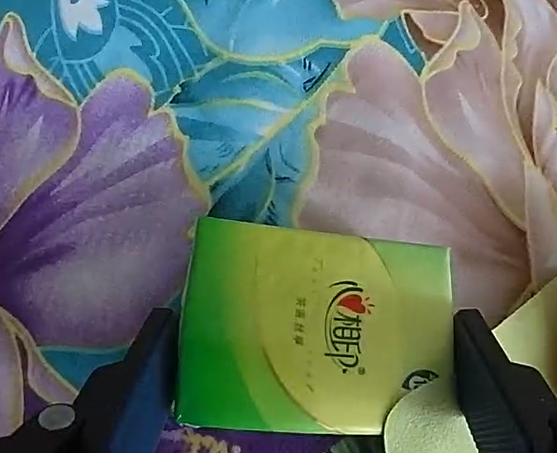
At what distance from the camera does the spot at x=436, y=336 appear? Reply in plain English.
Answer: The depth of the spot at x=436, y=336 is 111 millimeters.
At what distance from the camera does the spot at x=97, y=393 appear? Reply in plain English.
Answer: The depth of the spot at x=97, y=393 is 87 millimeters.
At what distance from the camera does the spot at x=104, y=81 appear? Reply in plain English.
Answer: The depth of the spot at x=104, y=81 is 150 millimeters.
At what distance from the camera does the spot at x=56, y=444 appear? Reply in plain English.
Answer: The depth of the spot at x=56, y=444 is 73 millimeters.
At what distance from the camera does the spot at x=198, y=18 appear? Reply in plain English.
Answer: The depth of the spot at x=198, y=18 is 165 millimeters.
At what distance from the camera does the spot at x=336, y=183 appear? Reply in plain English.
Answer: The depth of the spot at x=336, y=183 is 154 millimeters.
